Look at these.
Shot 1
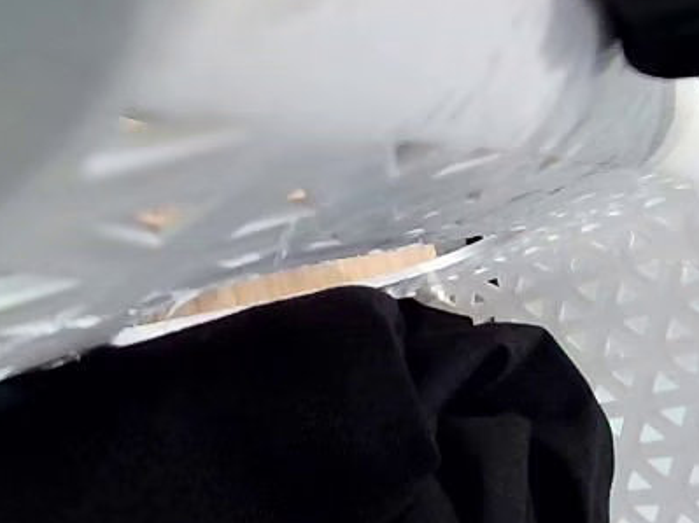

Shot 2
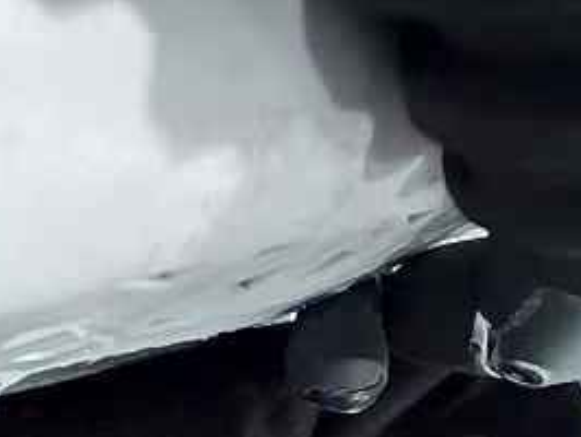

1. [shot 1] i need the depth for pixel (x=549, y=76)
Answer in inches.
2.4 inches
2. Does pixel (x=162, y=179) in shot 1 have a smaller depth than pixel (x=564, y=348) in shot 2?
yes
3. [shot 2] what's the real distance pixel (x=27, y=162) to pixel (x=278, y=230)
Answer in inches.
1.2 inches
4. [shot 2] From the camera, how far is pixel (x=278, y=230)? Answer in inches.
2.9 inches
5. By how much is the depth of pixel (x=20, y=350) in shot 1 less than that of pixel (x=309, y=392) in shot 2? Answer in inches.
1.5 inches
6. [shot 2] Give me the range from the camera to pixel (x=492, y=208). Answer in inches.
2.8 inches
